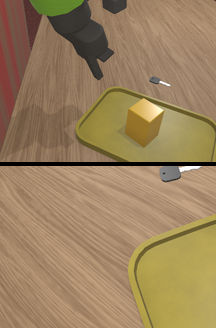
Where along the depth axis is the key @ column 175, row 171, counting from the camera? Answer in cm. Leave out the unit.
30.0
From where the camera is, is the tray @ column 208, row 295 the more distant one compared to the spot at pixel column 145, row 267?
No.
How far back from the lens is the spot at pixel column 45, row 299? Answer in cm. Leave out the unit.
30.4
